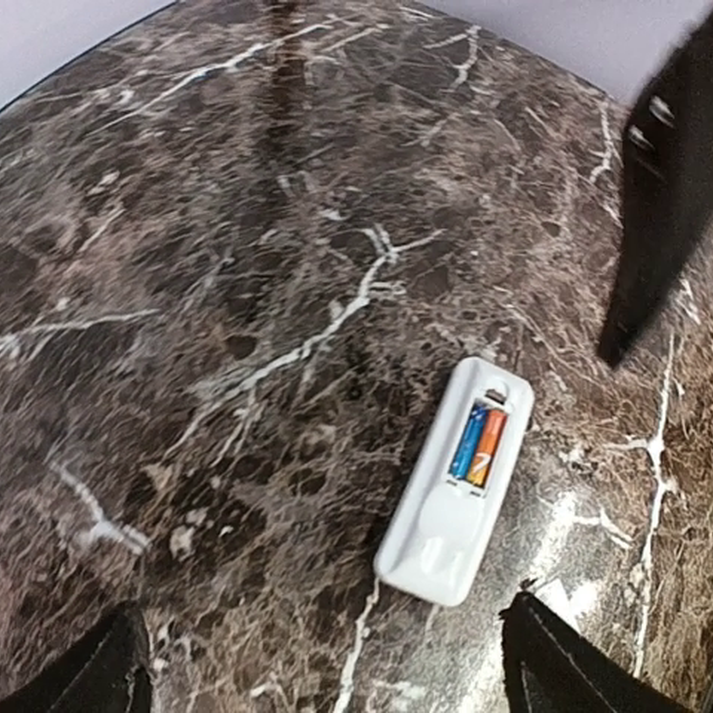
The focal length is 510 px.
Q: How far ahead of the fingertips, along the approach axis, is the remote control at (447, 520) (mm)?
A: Looks like 116 millimetres.
Q: Is the remote control at (447, 520) on the left or right of the gripper as seen in the photo?
A: I'm going with right.
